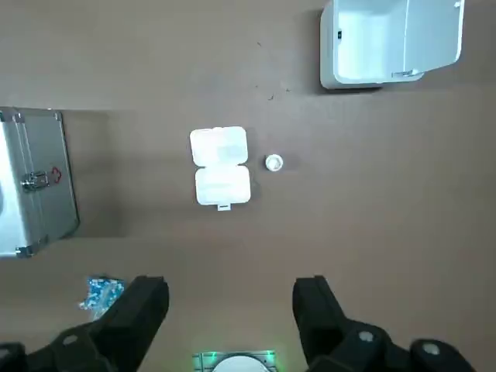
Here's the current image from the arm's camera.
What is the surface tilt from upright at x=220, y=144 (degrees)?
79
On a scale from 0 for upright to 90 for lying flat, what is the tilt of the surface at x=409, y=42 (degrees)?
1
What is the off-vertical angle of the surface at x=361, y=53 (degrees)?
89
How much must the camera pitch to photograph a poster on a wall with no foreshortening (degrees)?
78
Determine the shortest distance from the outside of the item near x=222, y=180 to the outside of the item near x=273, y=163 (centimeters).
3.6
